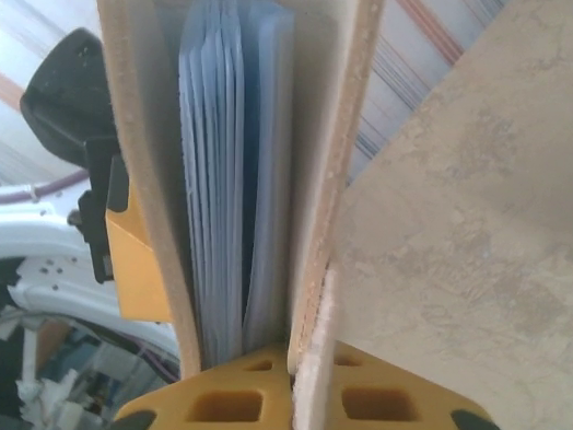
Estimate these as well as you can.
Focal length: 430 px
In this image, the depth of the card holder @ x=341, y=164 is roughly 59 mm.
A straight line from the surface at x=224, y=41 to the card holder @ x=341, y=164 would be 25 mm long.
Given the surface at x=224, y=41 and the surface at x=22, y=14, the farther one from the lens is the surface at x=22, y=14.
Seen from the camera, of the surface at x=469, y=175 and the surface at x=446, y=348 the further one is the surface at x=469, y=175.
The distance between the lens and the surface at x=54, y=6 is 609 mm.
